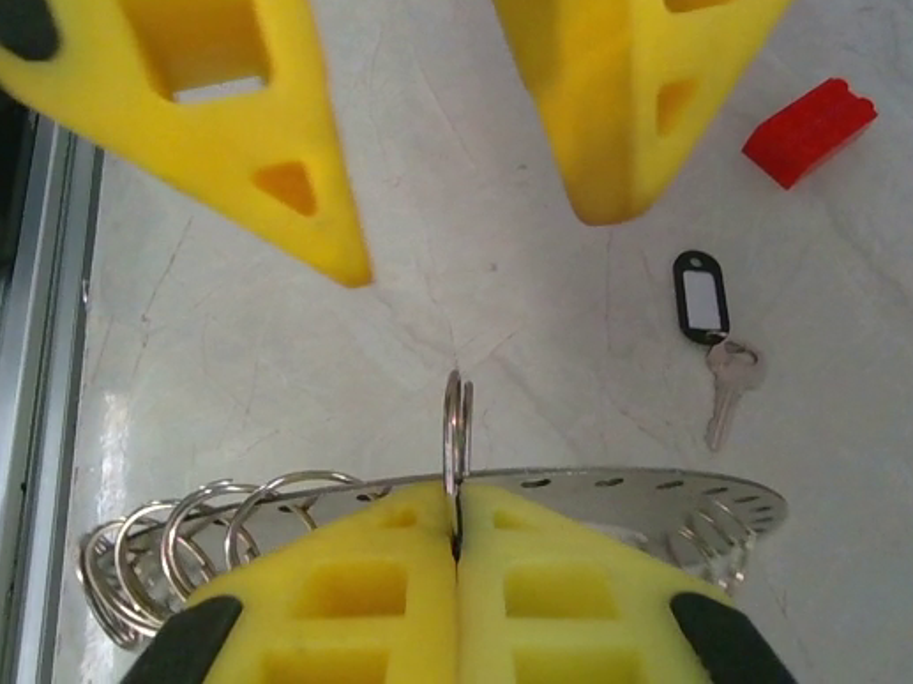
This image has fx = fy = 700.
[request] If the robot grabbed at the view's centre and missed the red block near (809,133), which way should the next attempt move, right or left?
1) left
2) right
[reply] 2)
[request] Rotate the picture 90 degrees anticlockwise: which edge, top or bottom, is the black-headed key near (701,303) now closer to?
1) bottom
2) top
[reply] 2)
